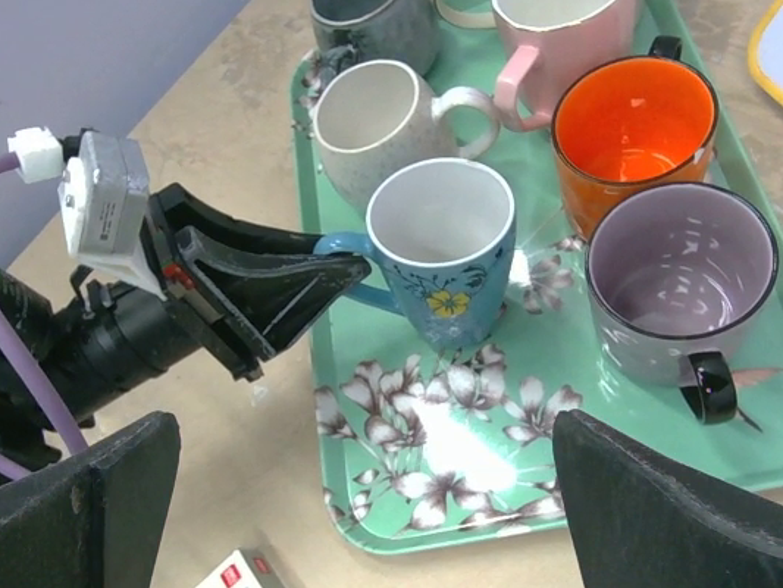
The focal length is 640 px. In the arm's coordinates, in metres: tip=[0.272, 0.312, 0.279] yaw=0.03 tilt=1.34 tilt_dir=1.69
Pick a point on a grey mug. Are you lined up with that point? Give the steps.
Grey mug: at (370, 27)
Going straight down, the gripper lands at: (528, 559)
Error right in the image ≈ -0.061 m
Error up in the image ≈ 0.361 m
Image right, in the arm's axes = (cos(yaw), sin(yaw)) = (cos(0.03), sin(0.03)) = (1.000, 0.030)
Image up, in the arm's axes = (-sin(yaw), cos(yaw)) = (-0.030, 1.000)
Move = error right * image right + error up * image up = -0.061 * (1.000, 0.030) + 0.361 * (-0.030, 1.000) = (-0.072, 0.359) m
Goal = tip + move = (0.272, 0.312) + (-0.072, 0.359) = (0.200, 0.671) m
Length of the move = sqrt((-0.072)^2 + 0.359^2) = 0.366 m
Lined up (within 0.02 m)? 0.366 >= 0.02, so no
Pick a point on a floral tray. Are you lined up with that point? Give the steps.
Floral tray: at (435, 421)
Going straight down, the gripper lands at: (528, 559)
Error right in the image ≈ -0.050 m
Error up in the image ≈ 0.090 m
Image right, in the arm's axes = (cos(yaw), sin(yaw)) = (cos(0.03), sin(0.03)) = (1.000, 0.030)
Image up, in the arm's axes = (-sin(yaw), cos(yaw)) = (-0.030, 1.000)
Move = error right * image right + error up * image up = -0.050 * (1.000, 0.030) + 0.090 * (-0.030, 1.000) = (-0.053, 0.088) m
Goal = tip + move = (0.272, 0.312) + (-0.053, 0.088) = (0.219, 0.400) m
Length of the move = sqrt((-0.053)^2 + 0.088^2) = 0.103 m
Lined up (within 0.02 m)? 0.103 >= 0.02, so no
